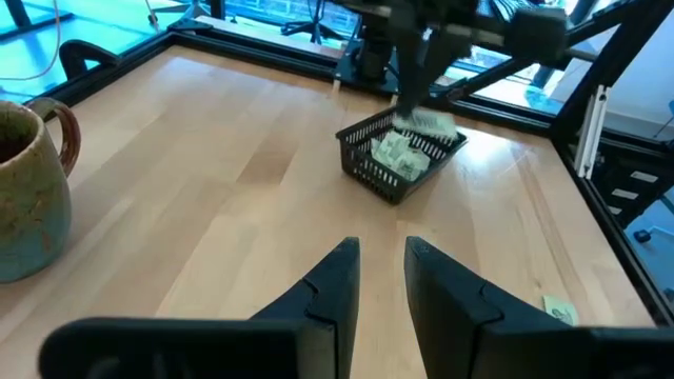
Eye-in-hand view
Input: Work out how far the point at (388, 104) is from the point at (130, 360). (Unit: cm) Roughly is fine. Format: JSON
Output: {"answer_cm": 61}
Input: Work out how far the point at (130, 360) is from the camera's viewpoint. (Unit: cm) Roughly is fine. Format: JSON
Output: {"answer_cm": 4}
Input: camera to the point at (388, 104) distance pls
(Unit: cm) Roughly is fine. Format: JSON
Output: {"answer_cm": 61}
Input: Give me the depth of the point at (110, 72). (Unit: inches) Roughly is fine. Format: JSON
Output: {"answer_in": 19}
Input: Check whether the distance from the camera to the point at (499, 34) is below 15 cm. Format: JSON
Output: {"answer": false}
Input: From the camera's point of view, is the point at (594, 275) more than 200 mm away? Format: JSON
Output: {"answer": true}
